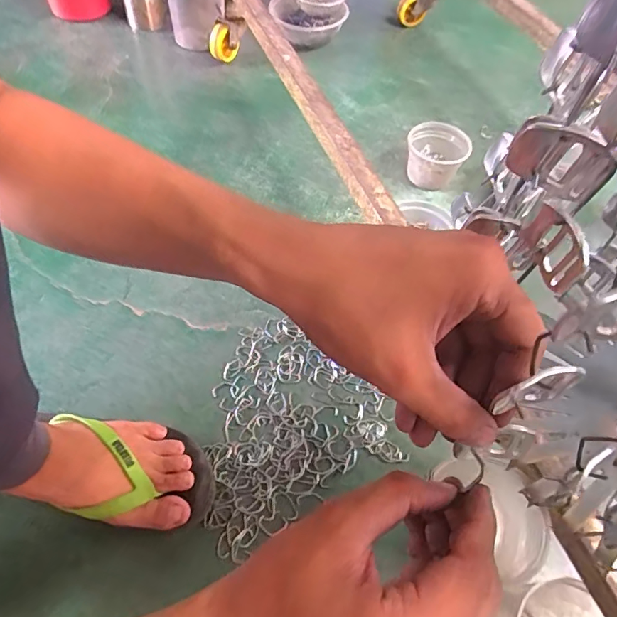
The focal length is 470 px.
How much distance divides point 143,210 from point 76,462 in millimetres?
330

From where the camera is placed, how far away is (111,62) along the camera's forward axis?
940 millimetres

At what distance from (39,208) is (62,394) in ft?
1.201

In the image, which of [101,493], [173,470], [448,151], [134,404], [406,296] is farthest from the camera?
[448,151]

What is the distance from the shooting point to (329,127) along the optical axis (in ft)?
2.031

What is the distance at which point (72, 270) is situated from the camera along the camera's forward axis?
66.4 centimetres

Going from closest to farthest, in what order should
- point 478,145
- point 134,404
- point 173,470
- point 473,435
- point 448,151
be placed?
point 473,435 → point 173,470 → point 134,404 → point 448,151 → point 478,145

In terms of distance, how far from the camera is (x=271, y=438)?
55.2cm

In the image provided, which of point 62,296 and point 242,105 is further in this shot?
point 242,105

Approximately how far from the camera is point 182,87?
0.994 m

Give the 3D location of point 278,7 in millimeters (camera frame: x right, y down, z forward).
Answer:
(-67, -672, 1040)

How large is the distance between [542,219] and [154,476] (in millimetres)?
446

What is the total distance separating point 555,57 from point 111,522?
522mm

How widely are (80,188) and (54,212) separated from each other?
0.025 m

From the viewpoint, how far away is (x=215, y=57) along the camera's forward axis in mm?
965

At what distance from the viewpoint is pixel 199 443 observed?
1.785ft

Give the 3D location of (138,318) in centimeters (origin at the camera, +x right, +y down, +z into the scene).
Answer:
(-23.1, 1.4, 63.4)

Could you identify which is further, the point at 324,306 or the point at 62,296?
the point at 62,296

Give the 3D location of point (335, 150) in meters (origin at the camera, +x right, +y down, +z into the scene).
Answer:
(0.036, -0.208, 0.613)

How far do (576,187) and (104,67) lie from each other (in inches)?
40.71

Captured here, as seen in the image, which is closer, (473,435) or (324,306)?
(324,306)

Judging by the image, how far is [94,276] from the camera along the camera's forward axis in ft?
2.180

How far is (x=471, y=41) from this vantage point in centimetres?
112.0
